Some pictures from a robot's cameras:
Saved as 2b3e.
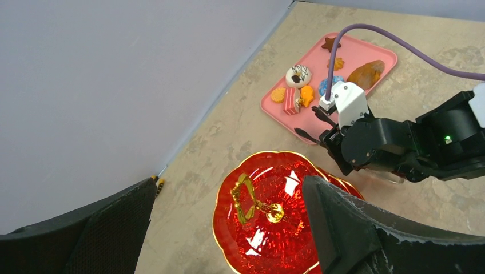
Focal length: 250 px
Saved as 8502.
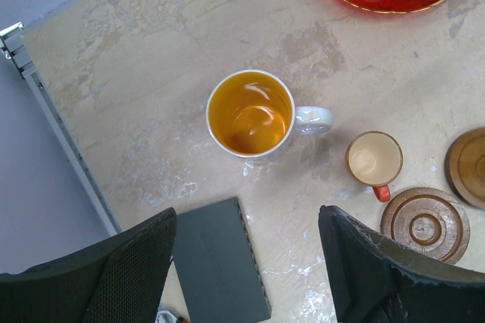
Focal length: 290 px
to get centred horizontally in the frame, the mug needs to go left.
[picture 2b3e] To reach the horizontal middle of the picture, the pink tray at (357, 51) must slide left.
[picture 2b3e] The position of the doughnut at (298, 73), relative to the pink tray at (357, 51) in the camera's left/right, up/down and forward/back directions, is 6.0 inches to the left, 2.3 inches down and 0.3 inches forward.
